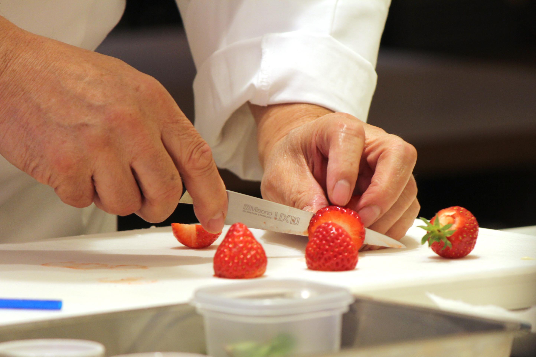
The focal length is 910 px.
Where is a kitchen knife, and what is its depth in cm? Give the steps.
Position in the image: (279, 217)
Endpoints: (183, 196), (405, 246)
Span in pixels = √((405 - 183)² + (246 - 196)²) = 228 px
True span ≈ 14.6 cm
Distance = focal length × true span / span in pixels = 910 × 14.6 / 228 = 58.3 cm
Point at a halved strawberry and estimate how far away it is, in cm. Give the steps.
Position in the image: (340, 220)
Endpoints: (313, 216), (364, 229)
Span in pixels = √((364 - 313)² + (229 - 216)²) = 53 px
True span ≈ 3.4 cm
Distance = focal length × true span / span in pixels = 910 × 3.4 / 53 = 58.4 cm
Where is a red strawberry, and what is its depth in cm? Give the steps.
Position in the image: (451, 232)
Endpoints: (422, 238), (477, 227)
Span in pixels = √((477 - 422)² + (238 - 227)²) = 56 px
True span ≈ 3.4 cm
Distance = focal length × true span / span in pixels = 910 × 3.4 / 56 = 55.2 cm
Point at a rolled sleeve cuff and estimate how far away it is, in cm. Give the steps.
Position in the image: (274, 85)
Endpoints: (197, 119), (361, 56)
Span in pixels = √((361 - 197)² + (119 - 56)²) = 176 px
True span ≈ 13.7 cm
Distance = focal length × true span / span in pixels = 910 × 13.7 / 176 = 70.8 cm
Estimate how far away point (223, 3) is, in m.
0.730
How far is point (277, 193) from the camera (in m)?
0.639
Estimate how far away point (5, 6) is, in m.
0.633
